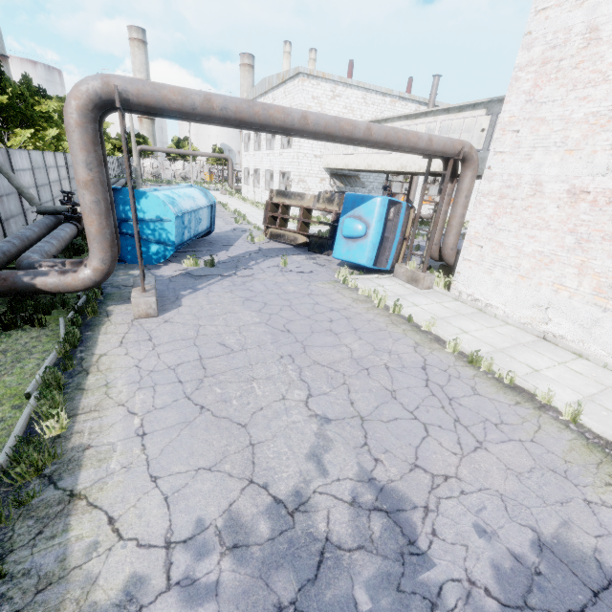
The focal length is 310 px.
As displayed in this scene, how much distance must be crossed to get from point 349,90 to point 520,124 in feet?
70.2

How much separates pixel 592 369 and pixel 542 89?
769 centimetres

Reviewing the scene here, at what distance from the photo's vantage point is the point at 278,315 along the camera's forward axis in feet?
29.4

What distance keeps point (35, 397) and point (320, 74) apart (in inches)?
1114

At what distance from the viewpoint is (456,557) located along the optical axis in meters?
3.49

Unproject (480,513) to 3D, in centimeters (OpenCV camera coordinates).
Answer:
(227, 270, 397)

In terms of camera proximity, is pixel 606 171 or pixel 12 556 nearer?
pixel 12 556

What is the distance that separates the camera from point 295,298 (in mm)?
10219

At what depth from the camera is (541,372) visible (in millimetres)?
7281

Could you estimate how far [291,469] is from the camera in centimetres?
433

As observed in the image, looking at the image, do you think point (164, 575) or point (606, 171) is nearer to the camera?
point (164, 575)

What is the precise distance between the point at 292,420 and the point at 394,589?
2.54m

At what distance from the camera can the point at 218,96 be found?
703cm

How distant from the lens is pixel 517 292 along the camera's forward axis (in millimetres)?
9656

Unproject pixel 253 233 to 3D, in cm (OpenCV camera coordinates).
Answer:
(-338, -468, 1984)

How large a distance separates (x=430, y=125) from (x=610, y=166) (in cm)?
1617

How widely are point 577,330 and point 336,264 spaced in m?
9.07

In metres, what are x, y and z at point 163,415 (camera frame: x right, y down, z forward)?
(-2.35, 1.81, 5.05)

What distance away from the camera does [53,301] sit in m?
8.01

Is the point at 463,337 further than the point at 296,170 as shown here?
No

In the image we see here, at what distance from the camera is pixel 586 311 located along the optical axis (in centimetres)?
812

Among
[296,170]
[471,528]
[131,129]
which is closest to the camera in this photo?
[471,528]

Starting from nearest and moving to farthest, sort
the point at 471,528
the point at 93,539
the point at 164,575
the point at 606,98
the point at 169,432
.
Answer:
the point at 164,575 < the point at 93,539 < the point at 471,528 < the point at 169,432 < the point at 606,98
